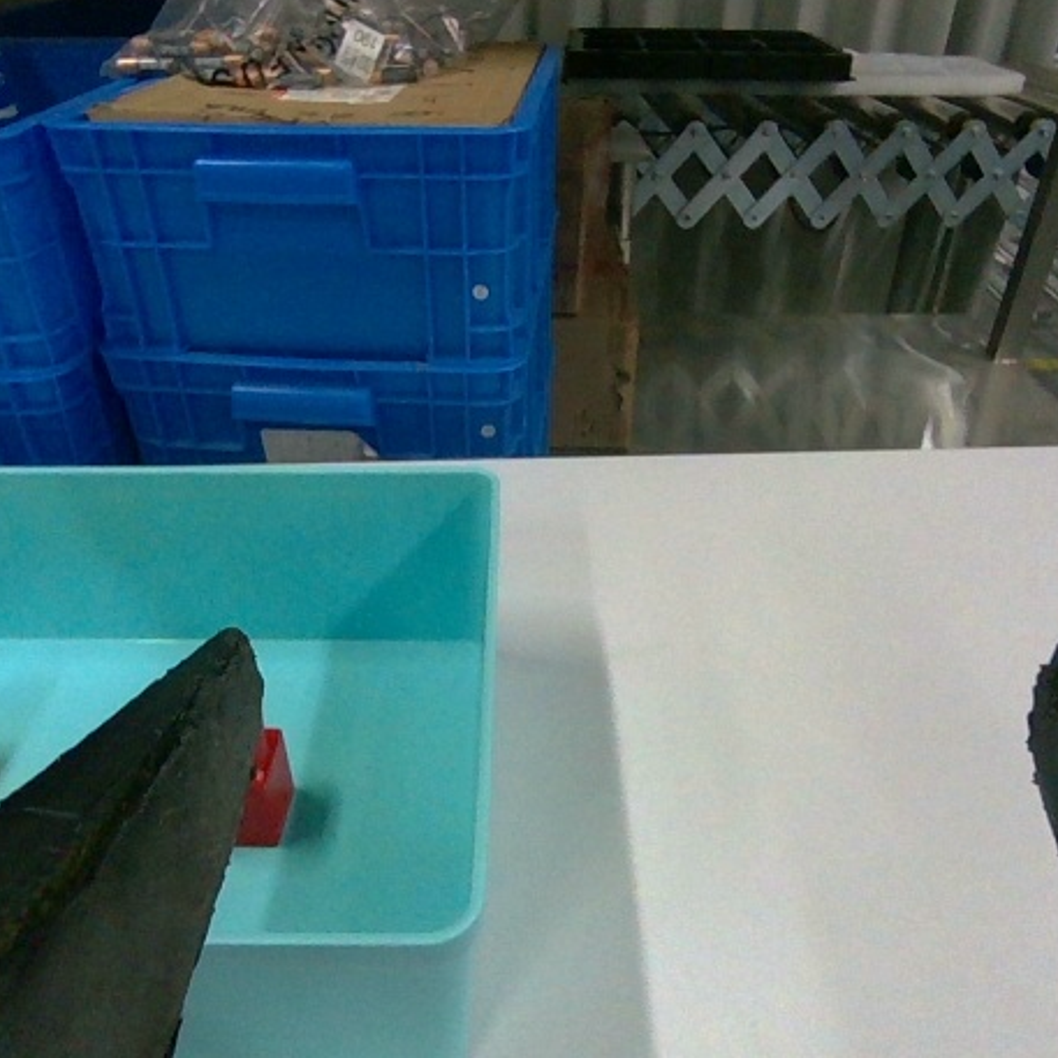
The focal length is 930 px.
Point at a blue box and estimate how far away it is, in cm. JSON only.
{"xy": [302, 241], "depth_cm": 61.7}
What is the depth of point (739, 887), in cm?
36.2
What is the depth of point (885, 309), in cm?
221.9
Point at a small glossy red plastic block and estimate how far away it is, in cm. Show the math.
Location: (272, 785)
Edge pixels: (258, 845), (282, 738)
Size in the image = √((282 − 258)² + (845 − 738)²) = 110 px
True size ≈ 4.1 cm
Distance from the camera = focal length × true size ÷ size in the image = 930 × 4.1 ÷ 110 = 34.7 cm
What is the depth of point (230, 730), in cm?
8.9
